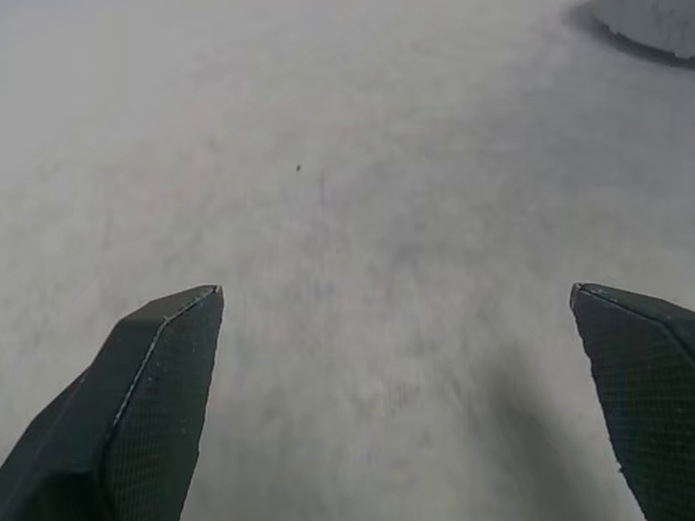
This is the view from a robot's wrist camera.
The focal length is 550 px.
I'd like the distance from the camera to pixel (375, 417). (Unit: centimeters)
11.0 cm.
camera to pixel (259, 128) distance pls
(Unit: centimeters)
19.0 cm.
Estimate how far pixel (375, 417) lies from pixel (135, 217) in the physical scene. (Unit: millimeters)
91 mm.
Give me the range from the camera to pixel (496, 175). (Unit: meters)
0.171 m.
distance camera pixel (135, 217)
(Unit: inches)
6.1 in.
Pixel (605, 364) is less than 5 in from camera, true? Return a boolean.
True
